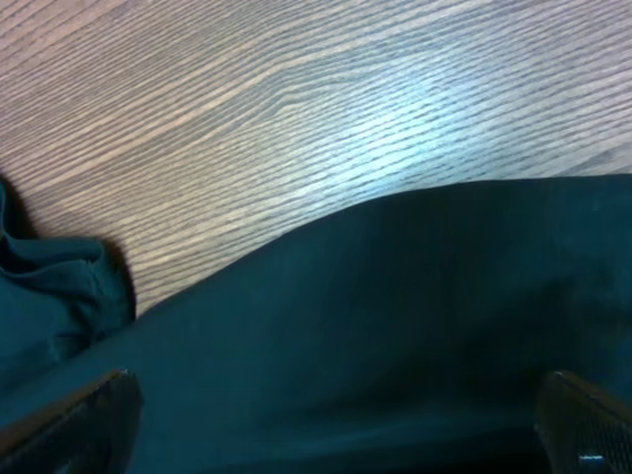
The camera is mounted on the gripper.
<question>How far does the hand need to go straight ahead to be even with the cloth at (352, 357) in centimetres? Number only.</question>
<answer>11.4</answer>
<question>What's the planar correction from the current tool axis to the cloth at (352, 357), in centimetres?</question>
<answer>right 0.7 / down 8.7</answer>
